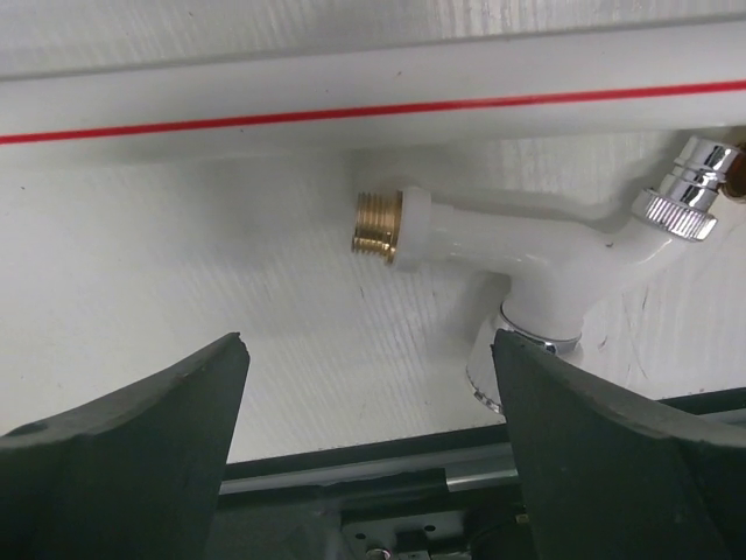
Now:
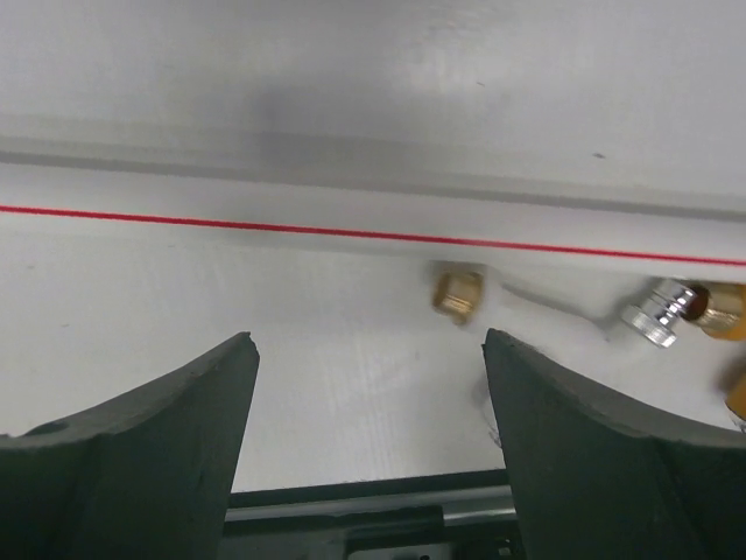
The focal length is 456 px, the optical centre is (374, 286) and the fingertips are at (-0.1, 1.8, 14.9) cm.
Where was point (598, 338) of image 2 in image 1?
[598, 246]
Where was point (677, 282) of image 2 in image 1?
[710, 141]
